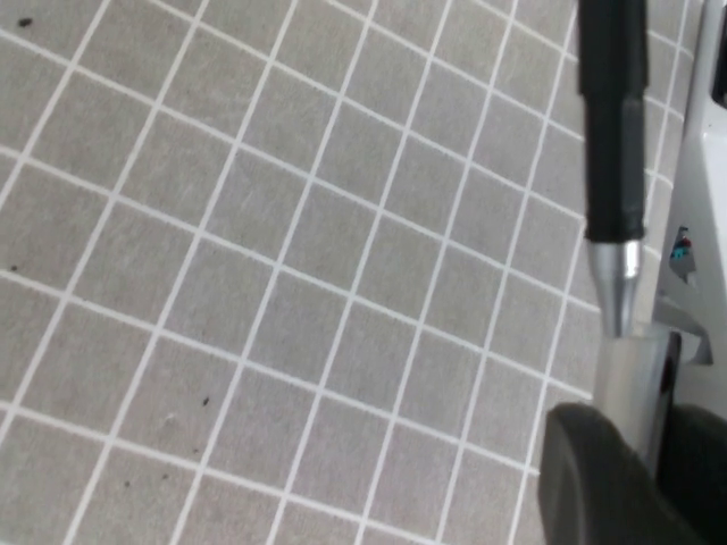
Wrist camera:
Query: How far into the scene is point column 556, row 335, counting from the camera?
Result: 37.0 cm.
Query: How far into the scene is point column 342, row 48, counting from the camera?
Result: 35.8 cm.
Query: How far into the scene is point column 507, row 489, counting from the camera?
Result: 34.1 cm.
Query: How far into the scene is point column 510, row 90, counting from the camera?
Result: 39.2 cm.
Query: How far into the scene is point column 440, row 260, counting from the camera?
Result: 35.4 cm.
